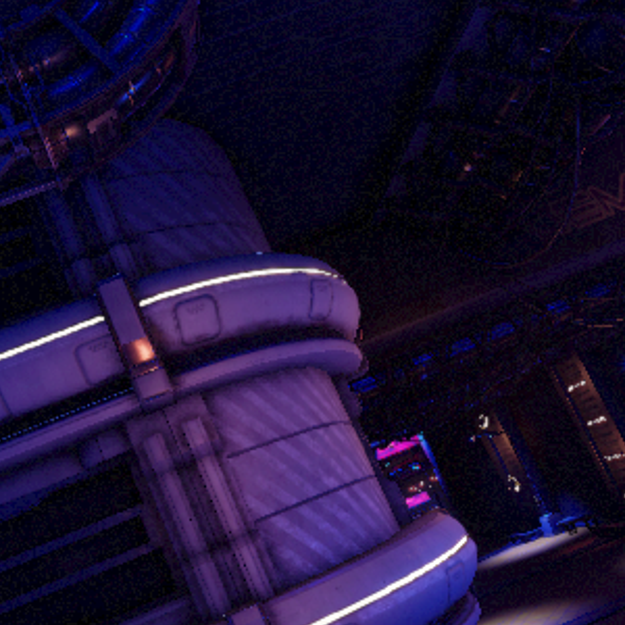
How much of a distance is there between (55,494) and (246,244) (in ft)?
17.0

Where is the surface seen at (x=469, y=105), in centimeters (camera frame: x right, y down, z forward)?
(326, -430, 1645)

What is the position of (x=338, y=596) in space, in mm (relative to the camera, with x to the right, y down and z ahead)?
(320, 3591, 8000)

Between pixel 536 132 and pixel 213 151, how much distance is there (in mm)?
7264

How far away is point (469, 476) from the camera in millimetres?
45073

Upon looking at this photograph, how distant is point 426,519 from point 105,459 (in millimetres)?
5435

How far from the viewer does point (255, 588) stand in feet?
27.2

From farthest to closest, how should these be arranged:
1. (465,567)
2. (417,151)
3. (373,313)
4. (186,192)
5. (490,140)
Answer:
(373,313)
(417,151)
(490,140)
(186,192)
(465,567)

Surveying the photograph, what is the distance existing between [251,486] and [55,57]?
5763mm

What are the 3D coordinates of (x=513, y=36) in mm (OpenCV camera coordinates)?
(3657, -5043, 14747)

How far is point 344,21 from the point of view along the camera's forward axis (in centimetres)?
1232

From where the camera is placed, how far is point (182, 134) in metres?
11.7

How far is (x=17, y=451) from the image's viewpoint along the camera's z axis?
8.14 meters

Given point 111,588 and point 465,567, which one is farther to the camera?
point 465,567

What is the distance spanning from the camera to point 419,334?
21.3m

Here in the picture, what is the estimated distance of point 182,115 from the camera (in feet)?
40.2

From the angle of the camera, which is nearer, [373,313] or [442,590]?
[442,590]

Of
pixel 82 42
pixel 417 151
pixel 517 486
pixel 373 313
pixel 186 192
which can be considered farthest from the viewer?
pixel 517 486

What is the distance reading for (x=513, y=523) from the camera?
136 ft

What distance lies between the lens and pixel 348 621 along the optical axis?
7.84 m

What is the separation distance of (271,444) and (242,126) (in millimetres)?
6629

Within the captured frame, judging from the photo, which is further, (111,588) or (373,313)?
(373,313)

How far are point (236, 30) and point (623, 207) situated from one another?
562 inches
